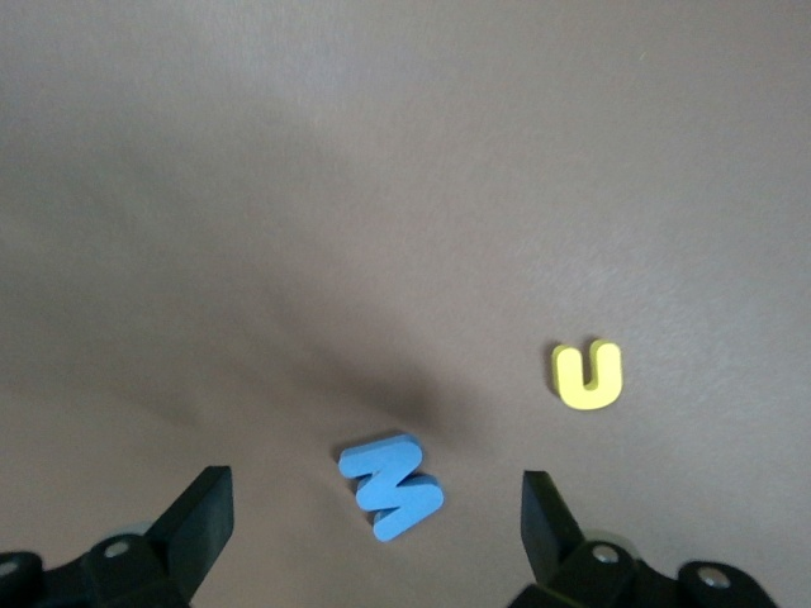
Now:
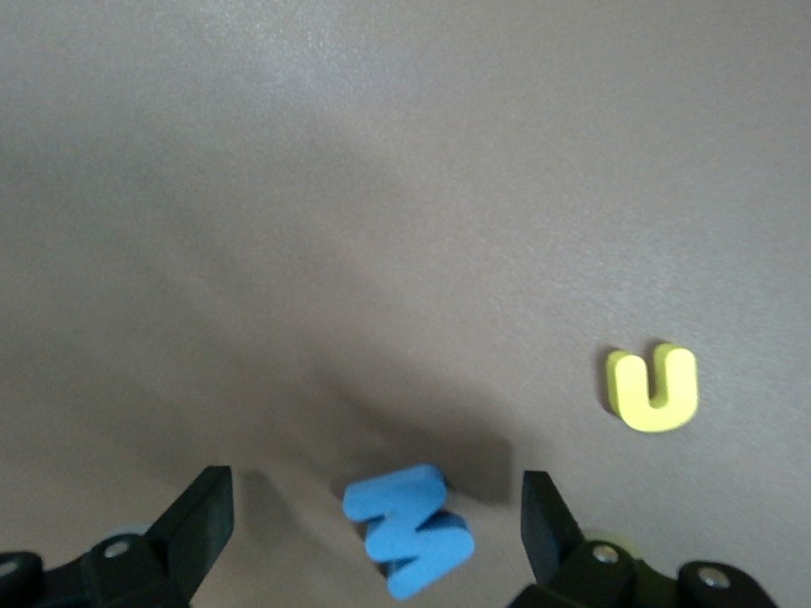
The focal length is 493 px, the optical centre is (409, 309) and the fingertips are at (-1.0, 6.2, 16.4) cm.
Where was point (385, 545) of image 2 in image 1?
[372, 497]
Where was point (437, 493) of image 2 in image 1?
[415, 457]
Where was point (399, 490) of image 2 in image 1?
[384, 455]
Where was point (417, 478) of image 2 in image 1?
[398, 445]
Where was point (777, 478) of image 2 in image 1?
[687, 448]
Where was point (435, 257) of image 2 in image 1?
[404, 257]
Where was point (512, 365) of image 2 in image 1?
[476, 354]
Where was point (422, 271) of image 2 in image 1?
[395, 270]
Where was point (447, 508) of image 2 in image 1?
[423, 469]
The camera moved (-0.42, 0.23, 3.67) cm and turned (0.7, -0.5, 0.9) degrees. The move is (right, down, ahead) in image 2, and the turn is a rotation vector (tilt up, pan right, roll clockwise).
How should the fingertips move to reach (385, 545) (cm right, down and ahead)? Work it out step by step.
Match in image 1: (372, 497)
Lens distortion: small
Corrected for the turn = (372, 497) rotated by (-0.7, 0.5, -0.9) degrees = (379, 504)
Parallax in y = 504 − 545 = -41 px
Pixels from centre = 504 − 309 = 195 px
Depth = (focal length × move down − pixels from centre × move ahead) ÷ parallax = (493 × 0.23 − 195 × 3.67) ÷ (-41) = (113.39 − 715.65) ÷ (-41) = -602.26 ÷ (-41) = 14.7 cm
Right of the camera = (x − centre x) × depth ÷ focal length = (385 − 409) × 14.7 ÷ 493 = -0.7 cm
Down from the camera = (y − centre y) × depth ÷ focal length = (545 − 309) × 14.7 ÷ 493 = 7.0 cm
From the fingertips = (right, down, depth) − fingertips = (-0.7, 7.0, 14.7) − (-1.0, 6.2, 16.4) = (0.3, 0.8, -1.7) cm
Between the fingers? yes
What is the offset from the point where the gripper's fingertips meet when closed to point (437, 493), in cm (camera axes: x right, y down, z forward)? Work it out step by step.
Match in image 1: (415, 457)
Lens distortion: small
Corrected for the turn = (415, 457) rotated by (-0.7, 0.5, -0.9) degrees = (422, 463)
Parallax in y = 463 − 493 = -30 px
Pixels from centre = 463 − 309 = 154 px
Depth = (focal length × move down − pixels from centre × move ahead) ÷ parallax = (493 × 0.23 − 154 × 3.67) ÷ (-30) = (113.39 − 565.18) ÷ (-30) = -451.79 ÷ (-30) = 15.1 cm
Right of the camera = (x − centre x) × depth ÷ focal length = (437 − 409) × 15.1 ÷ 493 = 0.9 cm
Down from the camera = (y − centre y) × depth ÷ focal length = (493 − 309) × 15.1 ÷ 493 = 5.6 cm
From the fingertips = (right, down, depth) − fingertips = (0.9, 5.6, 15.1) − (-1.0, 6.2, 16.4) = (1.9, -0.6, -1.3) cm
Between the fingers? yes
